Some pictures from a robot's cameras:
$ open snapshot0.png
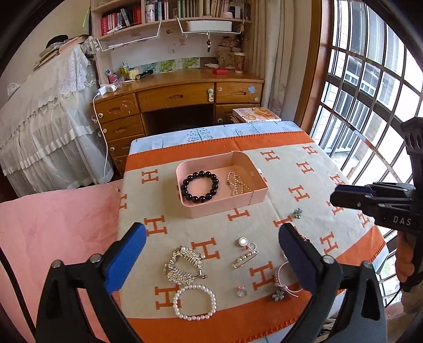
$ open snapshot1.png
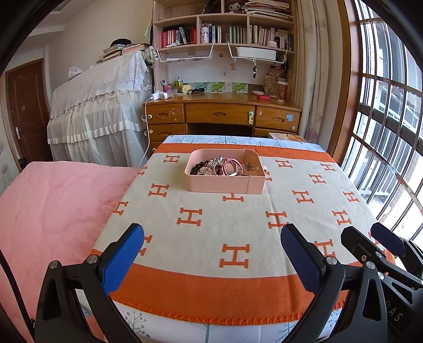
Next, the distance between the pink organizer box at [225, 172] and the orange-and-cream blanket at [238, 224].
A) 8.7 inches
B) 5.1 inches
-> B
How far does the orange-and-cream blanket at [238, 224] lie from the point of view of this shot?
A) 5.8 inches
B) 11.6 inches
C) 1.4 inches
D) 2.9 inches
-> B
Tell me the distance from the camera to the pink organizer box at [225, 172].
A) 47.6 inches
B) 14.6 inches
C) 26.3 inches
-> B
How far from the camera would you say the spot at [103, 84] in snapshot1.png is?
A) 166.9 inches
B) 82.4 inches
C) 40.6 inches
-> C
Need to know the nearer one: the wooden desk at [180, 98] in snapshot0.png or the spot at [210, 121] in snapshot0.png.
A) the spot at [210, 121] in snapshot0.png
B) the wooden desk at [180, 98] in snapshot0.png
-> B
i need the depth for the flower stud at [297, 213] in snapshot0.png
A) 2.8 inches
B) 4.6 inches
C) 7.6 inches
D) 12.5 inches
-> D
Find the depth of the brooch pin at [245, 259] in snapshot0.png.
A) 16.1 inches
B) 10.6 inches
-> B
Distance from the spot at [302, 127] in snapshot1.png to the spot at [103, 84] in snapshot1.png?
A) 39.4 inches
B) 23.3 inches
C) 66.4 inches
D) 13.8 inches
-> C
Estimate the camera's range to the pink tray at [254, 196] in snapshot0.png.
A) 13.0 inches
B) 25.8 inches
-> A
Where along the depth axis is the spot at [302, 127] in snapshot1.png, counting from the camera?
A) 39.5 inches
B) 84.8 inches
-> A
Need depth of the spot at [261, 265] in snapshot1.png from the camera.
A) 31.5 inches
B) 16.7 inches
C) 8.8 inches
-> C
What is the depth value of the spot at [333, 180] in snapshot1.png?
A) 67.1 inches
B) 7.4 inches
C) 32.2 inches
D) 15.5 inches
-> D
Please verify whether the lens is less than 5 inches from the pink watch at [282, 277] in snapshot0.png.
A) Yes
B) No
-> B
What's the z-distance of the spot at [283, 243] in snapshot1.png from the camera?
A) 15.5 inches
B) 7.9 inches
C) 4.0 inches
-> C
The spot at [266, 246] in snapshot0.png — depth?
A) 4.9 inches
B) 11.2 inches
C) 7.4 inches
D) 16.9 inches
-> B
